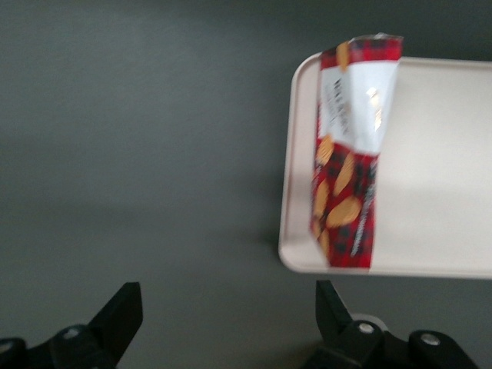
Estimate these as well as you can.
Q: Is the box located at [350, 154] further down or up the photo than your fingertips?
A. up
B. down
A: A
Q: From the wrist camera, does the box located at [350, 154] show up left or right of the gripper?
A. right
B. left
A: A
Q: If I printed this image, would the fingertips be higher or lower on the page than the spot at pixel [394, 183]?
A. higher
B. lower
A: B
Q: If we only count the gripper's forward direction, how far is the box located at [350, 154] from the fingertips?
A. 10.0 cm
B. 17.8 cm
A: A
